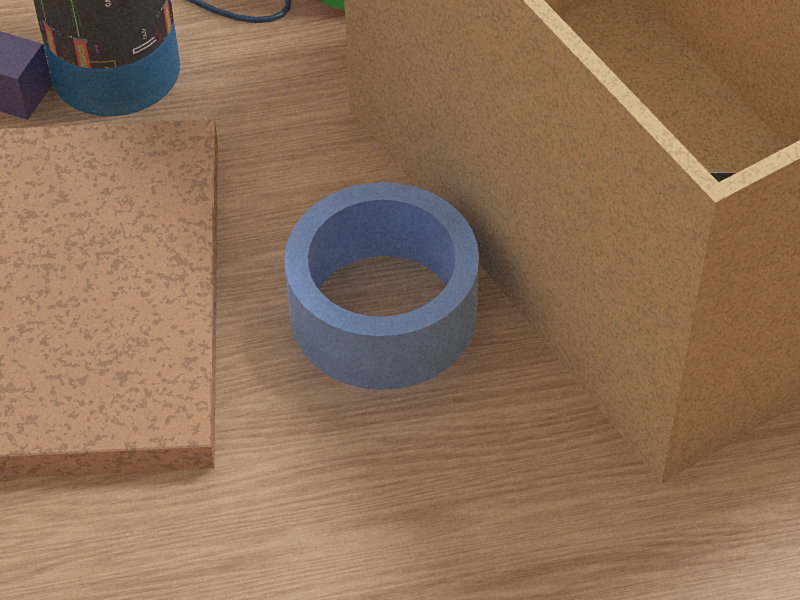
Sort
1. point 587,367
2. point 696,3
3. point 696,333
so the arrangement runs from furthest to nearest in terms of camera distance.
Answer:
1. point 696,3
2. point 587,367
3. point 696,333

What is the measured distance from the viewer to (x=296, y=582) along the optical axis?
91.8 centimetres

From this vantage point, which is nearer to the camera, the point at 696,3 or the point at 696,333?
the point at 696,333

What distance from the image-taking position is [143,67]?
1.078 metres

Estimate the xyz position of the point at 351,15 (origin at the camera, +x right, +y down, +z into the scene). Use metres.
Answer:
(-0.026, -0.155, 1.033)

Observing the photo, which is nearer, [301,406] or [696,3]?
[301,406]

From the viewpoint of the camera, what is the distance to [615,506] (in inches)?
37.06

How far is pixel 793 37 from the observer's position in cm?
102.3

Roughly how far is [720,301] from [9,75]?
0.448 metres

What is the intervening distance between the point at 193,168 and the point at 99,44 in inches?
3.42

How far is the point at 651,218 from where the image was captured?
0.828 m

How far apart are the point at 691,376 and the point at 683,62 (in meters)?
0.296

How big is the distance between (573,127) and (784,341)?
0.154m

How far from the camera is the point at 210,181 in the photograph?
104.1 centimetres

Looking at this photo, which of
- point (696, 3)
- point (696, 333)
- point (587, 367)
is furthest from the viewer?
point (696, 3)

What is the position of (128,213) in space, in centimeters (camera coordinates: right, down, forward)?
(-14.7, -4.7, 102.8)

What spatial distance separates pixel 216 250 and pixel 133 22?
135mm

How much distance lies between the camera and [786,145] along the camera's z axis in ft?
3.533

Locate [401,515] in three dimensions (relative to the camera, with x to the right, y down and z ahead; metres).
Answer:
(0.001, 0.106, 0.940)

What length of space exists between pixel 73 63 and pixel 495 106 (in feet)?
0.907

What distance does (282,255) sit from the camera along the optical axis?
3.404 ft

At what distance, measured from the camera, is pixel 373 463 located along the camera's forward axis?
958 millimetres
